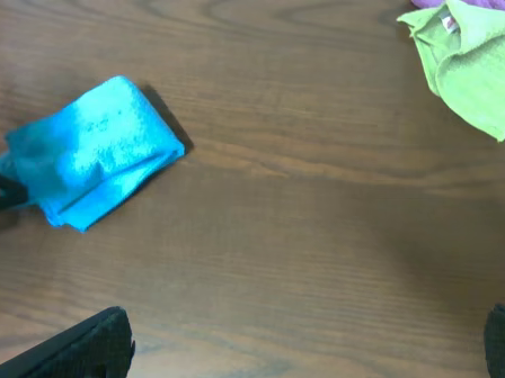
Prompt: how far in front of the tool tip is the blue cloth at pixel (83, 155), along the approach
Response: 25.5 cm

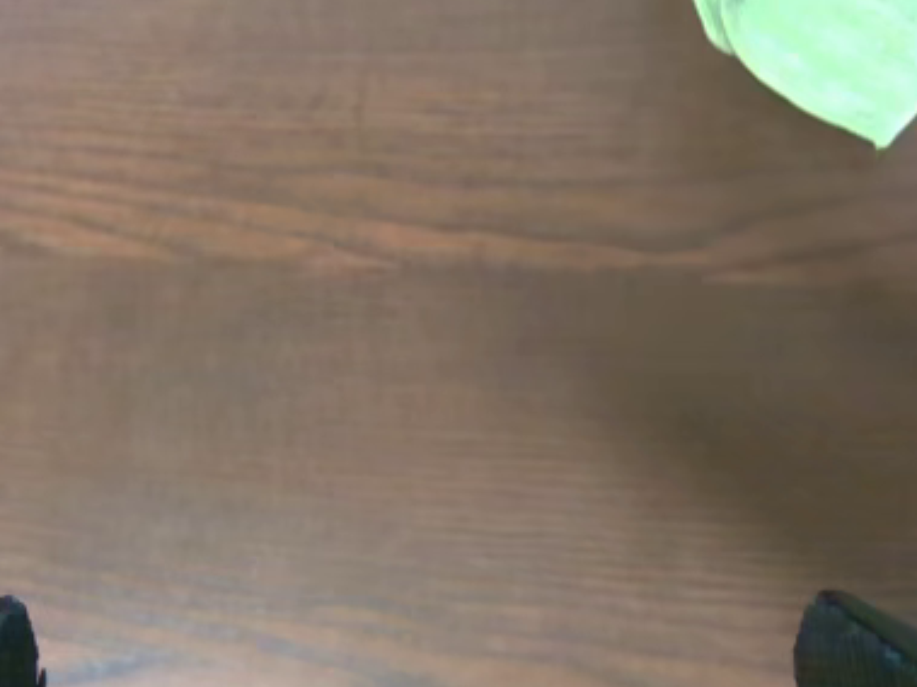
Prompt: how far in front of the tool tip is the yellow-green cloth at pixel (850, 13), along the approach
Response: 32.1 cm

